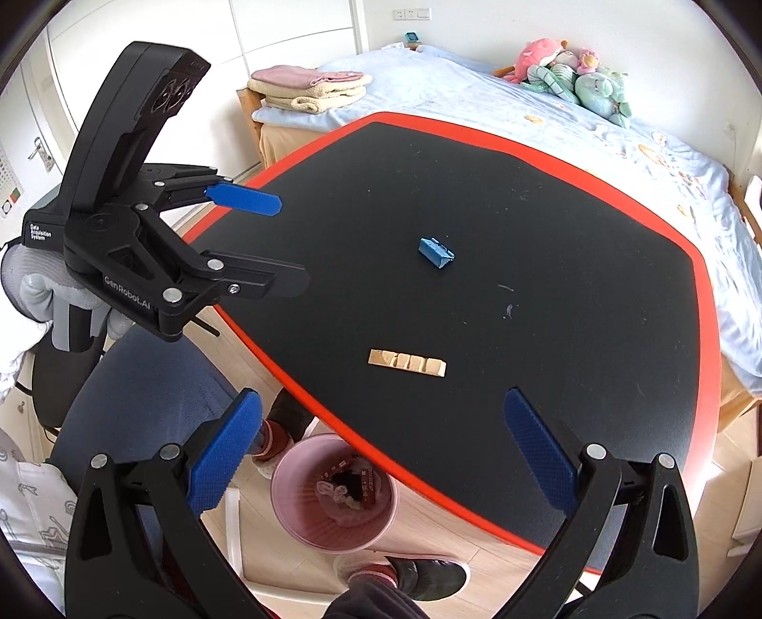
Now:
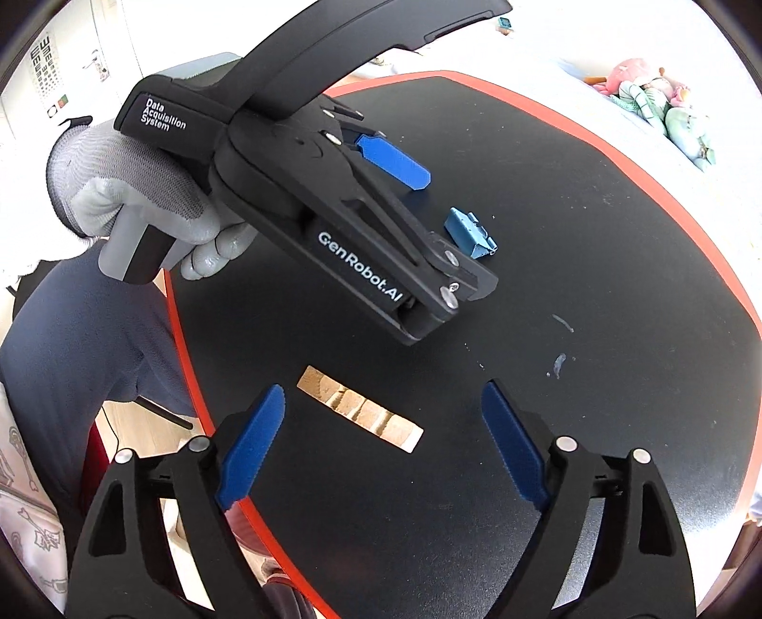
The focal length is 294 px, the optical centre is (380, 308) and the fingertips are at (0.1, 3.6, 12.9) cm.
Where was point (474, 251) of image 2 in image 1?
[441, 261]
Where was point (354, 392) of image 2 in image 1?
[402, 353]
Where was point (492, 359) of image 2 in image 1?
[469, 317]
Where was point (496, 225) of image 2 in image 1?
[450, 240]
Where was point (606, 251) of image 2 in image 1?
[528, 234]
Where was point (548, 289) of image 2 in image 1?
[491, 270]
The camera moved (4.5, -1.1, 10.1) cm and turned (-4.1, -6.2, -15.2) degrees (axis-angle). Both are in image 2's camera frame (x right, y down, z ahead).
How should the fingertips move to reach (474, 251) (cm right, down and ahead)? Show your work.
Match in image 1: (441, 261)
Lens distortion: too large to triangulate
Depth ≈ 15.9 cm
Right of the camera ≈ 5.3 cm
Down from the camera ≈ -3.3 cm
From the fingertips = (right, down, depth) − fingertips = (5.3, -3.3, 15.9) − (0.1, 3.6, 12.9) = (5.2, -6.9, 3.0) cm
Between the fingers? no
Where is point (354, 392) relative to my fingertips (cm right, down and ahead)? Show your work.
Match in image 1: (402, 353)
Lens distortion: small
Without the rotation = (402, 353) rotated by (4.1, 6.2, 15.2) degrees = (424, 341)
Disparity in x = 424 − 354 = 70 px
Pixels from centre = 424 − 380 = 44 px
Depth = (focal length × move right − pixels from centre × move ahead) / disparity = (294 × 4.5 − 44 × 10.1) / 70 = (1323 − 444.4) / 70 = 878.6 / 70 = 12.6 cm
Right of the camera = (x − centre x) × depth / focal length = (354 − 380) × 12.6 / 294 = -1.1 cm
Down from the camera = (y − centre y) × depth / focal length = (392 − 308) × 12.6 / 294 = 3.6 cm
From the fingertips = (right, down, depth) − fingertips = (-1.1, 3.6, 12.6) − (0.1, 3.6, 12.9) = (-1.2, 0.0, -0.3) cm
Between the fingers? yes
